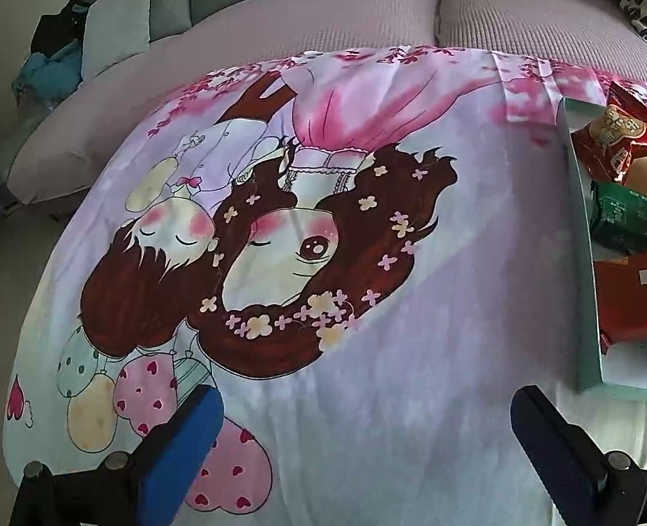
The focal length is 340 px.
Query: Tell me how far into the scene the surface at (x=445, y=222) sits, measured from the camera. In inches, please. Digits only.
Result: 8.1
Query: Which one is deeper in the image, the surface at (x=542, y=339) or the surface at (x=142, y=225)?
Result: surface at (x=142, y=225)
Query: The surface at (x=356, y=503) closer than the surface at (x=571, y=435)? Return a boolean.
Result: false
Query: Give me the difference in range between the surface at (x=278, y=149) and the surface at (x=638, y=133), the first being farther. In inches, please. Digits only.
Result: 5.4
Query: how far between the surface at (x=356, y=503) and the surface at (x=142, y=225)
In inches, please. Digits only.
Result: 10.8
Query: What's the 3D distance the surface at (x=278, y=149) to the surface at (x=445, y=222)? In inches, please. Digits only.
Result: 6.1
Query: Kindly provide the distance between the surface at (x=571, y=435) and the surface at (x=638, y=133). In inches, please. Digits only.
Result: 8.4
